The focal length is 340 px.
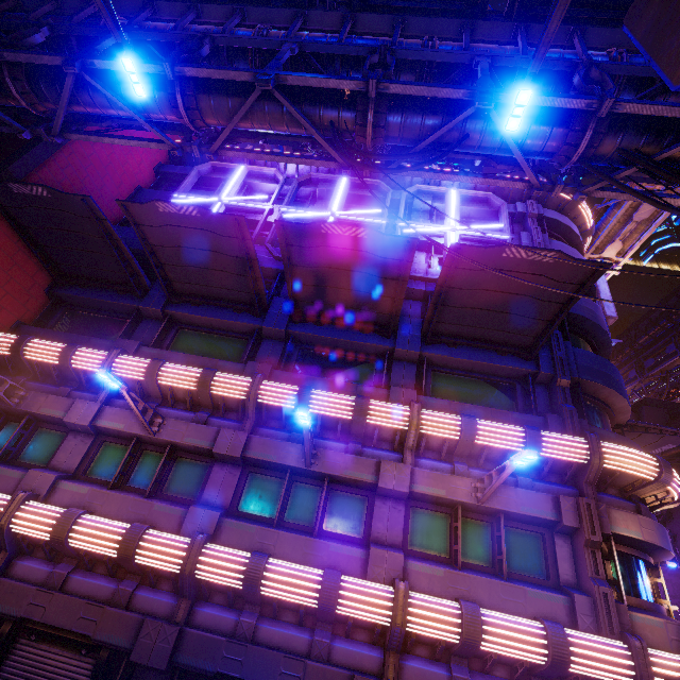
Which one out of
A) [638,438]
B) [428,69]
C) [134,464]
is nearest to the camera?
[428,69]

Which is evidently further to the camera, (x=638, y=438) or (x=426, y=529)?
(x=638, y=438)

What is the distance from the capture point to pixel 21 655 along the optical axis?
26.9 feet

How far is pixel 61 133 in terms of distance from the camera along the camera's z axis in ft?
33.8

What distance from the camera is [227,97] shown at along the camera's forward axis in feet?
28.7

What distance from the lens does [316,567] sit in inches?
342

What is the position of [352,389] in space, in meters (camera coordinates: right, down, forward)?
(0.41, 1.66, 11.45)

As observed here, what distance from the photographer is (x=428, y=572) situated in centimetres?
864

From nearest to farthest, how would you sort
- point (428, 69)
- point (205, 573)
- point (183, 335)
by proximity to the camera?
1. point (205, 573)
2. point (428, 69)
3. point (183, 335)

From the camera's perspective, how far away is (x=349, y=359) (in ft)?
42.3

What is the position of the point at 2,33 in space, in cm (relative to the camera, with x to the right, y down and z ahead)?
(-1063, -966, 1071)

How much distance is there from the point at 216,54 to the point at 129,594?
1521 centimetres

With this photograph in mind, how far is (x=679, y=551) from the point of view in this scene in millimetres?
30234

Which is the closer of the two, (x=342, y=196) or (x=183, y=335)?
(x=183, y=335)

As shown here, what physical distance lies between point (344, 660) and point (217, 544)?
4077 millimetres

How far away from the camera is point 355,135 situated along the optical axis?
8.88 metres

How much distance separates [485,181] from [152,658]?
14.0 m

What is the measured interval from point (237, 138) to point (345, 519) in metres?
11.8

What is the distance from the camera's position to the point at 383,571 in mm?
8539

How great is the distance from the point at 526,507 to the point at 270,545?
7.08 m

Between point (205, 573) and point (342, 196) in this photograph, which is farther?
point (342, 196)

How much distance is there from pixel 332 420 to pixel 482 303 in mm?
6097

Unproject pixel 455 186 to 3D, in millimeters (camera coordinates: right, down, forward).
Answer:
(6050, -8058, 17844)
